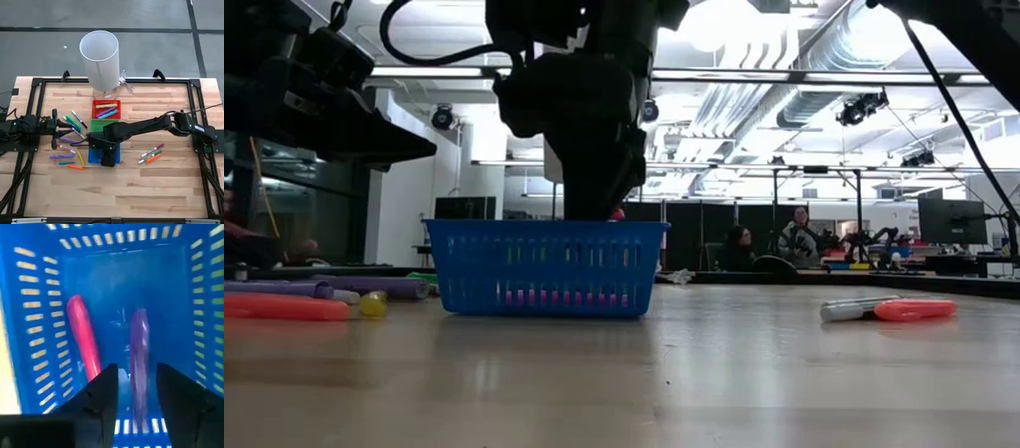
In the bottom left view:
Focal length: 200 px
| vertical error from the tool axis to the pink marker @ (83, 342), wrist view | Up 0.2 cm |
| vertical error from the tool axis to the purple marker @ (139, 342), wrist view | Up 0.2 cm |
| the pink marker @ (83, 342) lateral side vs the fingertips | Left |
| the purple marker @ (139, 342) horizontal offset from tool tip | Right 0.4 cm |
